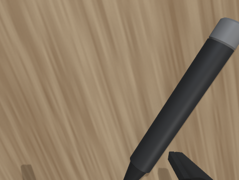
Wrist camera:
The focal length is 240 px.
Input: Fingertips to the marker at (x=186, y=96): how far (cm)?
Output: Roughly 6.4 centimetres
